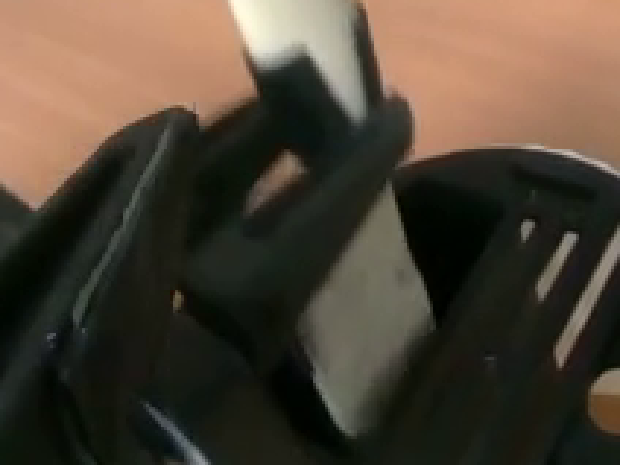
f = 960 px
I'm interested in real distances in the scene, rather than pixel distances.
Measured point to point, pixel (x=592, y=282) and pixel (x=618, y=42) are 39.9 cm apart.
Measured point to point, pixel (x=241, y=293) and pixel (x=402, y=431) are 9.1 cm apart.
Measured point to point, pixel (x=352, y=209) and pixel (x=507, y=39) are 48.4 cm apart.
Between pixel (x=241, y=293) and pixel (x=618, y=42), the one that comes first in depth is pixel (x=241, y=293).
In camera coordinates, pixel (x=33, y=361) has a depth of 8.7 cm.
